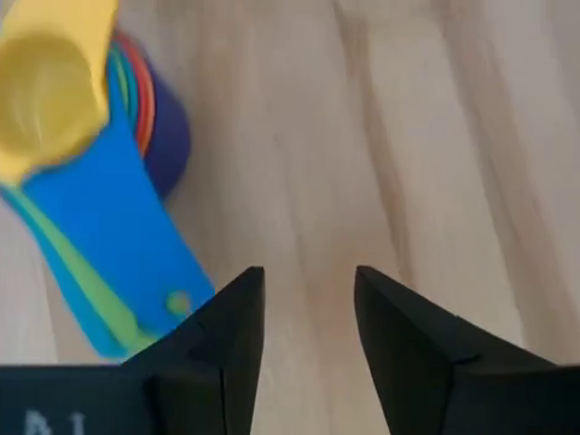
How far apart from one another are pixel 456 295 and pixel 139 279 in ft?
0.459

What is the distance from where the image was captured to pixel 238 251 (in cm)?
19.8

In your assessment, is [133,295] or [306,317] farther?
[306,317]

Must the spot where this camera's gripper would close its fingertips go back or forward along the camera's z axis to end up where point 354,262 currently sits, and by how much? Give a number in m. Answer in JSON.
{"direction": "forward", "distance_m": 0.081}

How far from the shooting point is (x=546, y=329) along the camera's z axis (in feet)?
0.585

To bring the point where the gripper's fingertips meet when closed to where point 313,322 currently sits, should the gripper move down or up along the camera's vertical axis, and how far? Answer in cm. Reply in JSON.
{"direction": "down", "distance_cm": 3.1}

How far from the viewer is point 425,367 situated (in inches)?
2.64

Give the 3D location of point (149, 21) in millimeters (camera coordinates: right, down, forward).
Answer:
(-78, -108, 213)

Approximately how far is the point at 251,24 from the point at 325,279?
138 millimetres

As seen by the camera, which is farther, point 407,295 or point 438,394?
point 407,295

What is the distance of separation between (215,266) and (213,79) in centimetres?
9.8

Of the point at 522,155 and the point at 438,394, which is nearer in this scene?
the point at 438,394

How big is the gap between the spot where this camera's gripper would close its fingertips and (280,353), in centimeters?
9.5

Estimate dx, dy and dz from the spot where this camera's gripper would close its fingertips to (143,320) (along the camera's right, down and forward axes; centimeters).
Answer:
(-6.0, 1.8, 3.2)

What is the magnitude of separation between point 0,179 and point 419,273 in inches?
7.05

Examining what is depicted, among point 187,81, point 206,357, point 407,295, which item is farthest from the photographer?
point 187,81

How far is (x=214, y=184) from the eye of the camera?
20.2 centimetres

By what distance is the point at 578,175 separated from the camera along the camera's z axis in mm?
181

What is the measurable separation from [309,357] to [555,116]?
0.161m

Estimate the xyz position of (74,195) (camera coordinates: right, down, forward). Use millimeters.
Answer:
(-78, -8, 138)

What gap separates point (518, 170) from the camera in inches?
7.27

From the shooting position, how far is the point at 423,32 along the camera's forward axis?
0.638ft

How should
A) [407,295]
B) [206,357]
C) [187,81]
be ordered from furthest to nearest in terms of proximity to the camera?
[187,81] > [407,295] > [206,357]

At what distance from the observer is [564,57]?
186 mm

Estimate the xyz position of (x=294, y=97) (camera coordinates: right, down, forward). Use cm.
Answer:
(0.2, -6.1, 20.0)

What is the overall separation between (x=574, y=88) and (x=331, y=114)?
0.367 feet

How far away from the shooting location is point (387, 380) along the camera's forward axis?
0.084 m
